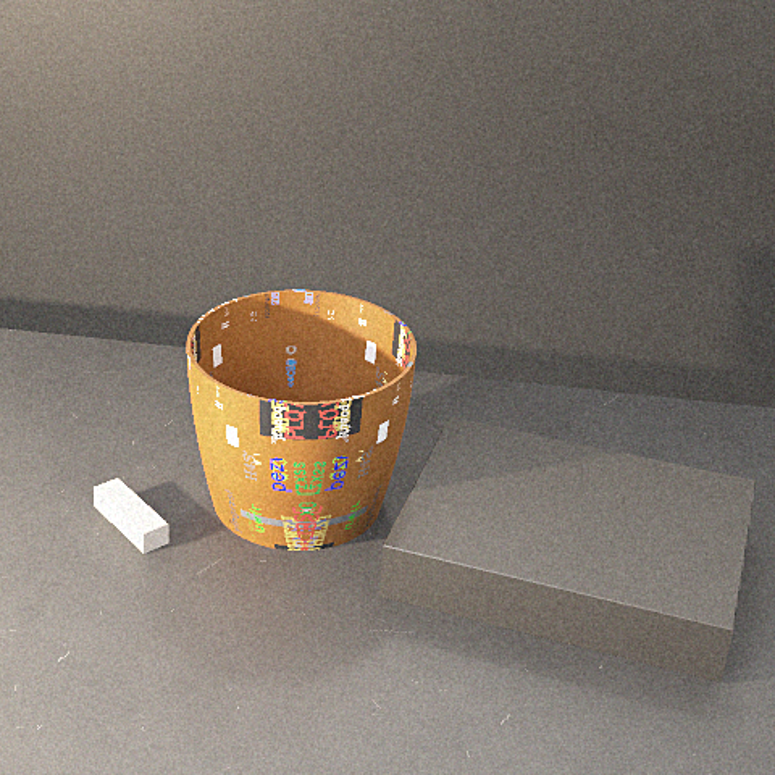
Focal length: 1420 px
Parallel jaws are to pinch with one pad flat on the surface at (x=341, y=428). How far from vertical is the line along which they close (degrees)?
86
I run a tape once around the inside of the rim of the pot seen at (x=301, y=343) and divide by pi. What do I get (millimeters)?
159
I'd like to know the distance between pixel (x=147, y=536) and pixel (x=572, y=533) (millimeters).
301
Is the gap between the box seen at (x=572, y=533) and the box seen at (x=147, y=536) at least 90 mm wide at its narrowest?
Yes.
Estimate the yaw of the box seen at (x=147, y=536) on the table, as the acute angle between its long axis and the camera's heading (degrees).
42
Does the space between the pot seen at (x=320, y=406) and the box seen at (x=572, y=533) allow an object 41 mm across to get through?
No.
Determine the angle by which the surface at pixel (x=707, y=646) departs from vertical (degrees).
0
